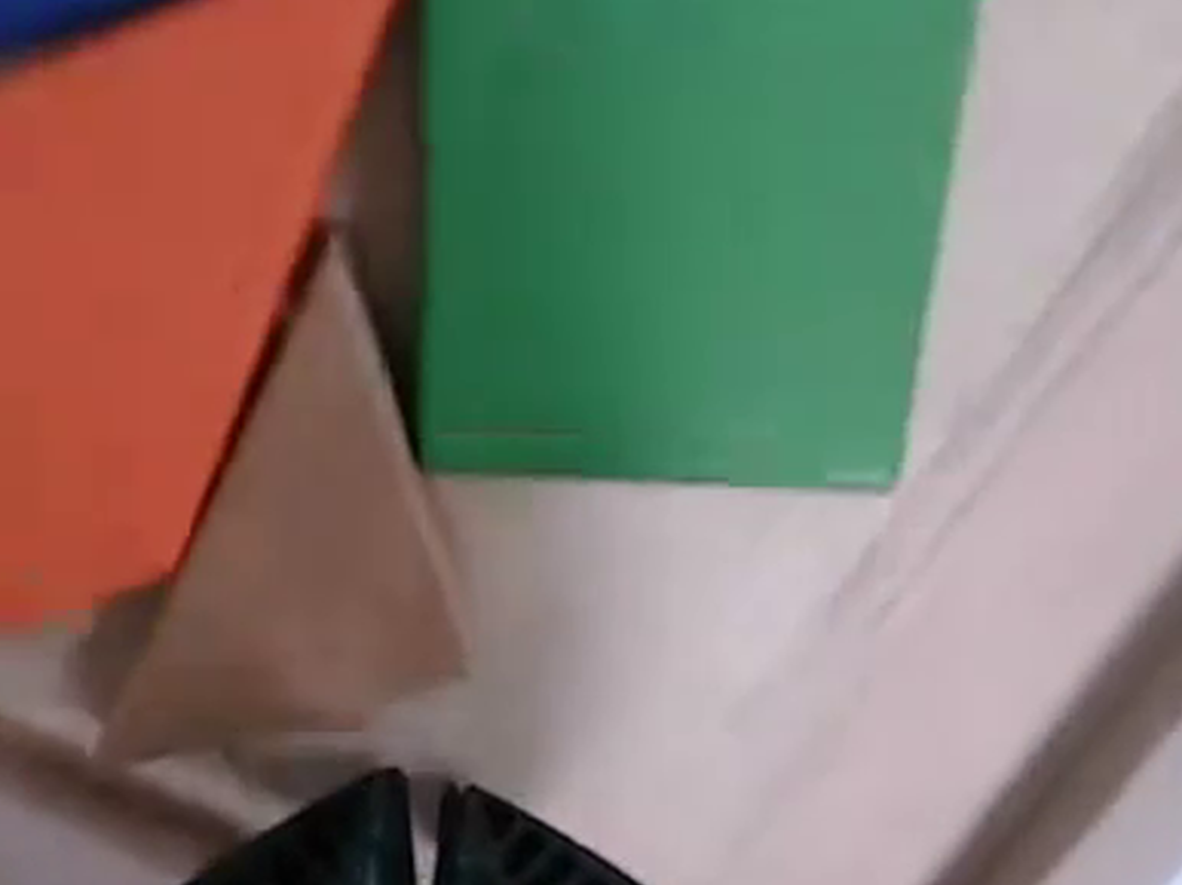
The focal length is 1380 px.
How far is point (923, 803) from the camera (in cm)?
12.5
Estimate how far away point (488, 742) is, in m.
0.124
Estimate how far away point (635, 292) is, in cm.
10.1
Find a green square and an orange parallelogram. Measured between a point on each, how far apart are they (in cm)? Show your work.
Green square: at (684, 206), depth ≈ 9.8 cm
Orange parallelogram: at (90, 329), depth ≈ 10.1 cm
Difference across the image ≈ 4.4 cm
Depth difference = 10.1 - 9.8 = 0.3 cm
Distance = sqrt(difference across the image^2 + depth difference^2) = sqrt(4.4^2 + 0.3^2) = 4.4 cm
